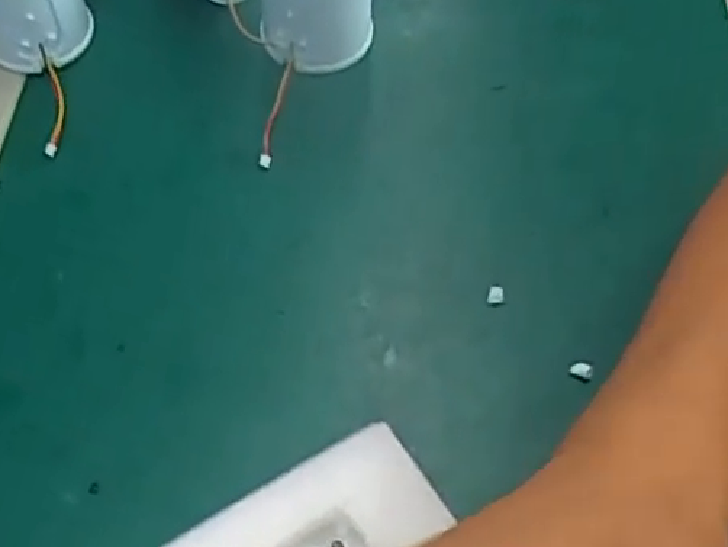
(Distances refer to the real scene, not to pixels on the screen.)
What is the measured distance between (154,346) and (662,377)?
203 millimetres

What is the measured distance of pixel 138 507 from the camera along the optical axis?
1.048ft

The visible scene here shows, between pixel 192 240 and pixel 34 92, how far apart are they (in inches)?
4.90

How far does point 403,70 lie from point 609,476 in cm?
27.5

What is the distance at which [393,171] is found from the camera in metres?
0.401

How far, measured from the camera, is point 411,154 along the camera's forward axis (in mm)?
408

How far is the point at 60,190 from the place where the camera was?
0.396 metres

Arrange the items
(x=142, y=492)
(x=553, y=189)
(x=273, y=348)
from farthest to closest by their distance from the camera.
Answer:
(x=553, y=189), (x=273, y=348), (x=142, y=492)

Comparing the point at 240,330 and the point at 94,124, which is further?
the point at 94,124

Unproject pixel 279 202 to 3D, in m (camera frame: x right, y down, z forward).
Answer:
(-0.038, -0.032, 0.395)

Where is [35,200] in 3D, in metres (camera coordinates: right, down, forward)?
(-0.148, -0.033, 0.393)

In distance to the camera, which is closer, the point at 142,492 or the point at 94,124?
the point at 142,492

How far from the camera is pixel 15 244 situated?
1.246 ft

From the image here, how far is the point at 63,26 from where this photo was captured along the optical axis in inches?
16.91

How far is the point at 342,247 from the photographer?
1.233 ft

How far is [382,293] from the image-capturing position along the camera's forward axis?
0.362 m

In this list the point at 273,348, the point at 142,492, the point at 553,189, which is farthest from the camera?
the point at 553,189

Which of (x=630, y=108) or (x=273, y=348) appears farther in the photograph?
(x=630, y=108)

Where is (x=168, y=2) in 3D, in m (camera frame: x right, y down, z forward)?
(-0.101, -0.141, 0.458)

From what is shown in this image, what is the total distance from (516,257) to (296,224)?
9.5 centimetres

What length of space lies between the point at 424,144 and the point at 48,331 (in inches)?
7.27

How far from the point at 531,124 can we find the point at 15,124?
0.804ft

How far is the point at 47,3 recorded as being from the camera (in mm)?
412
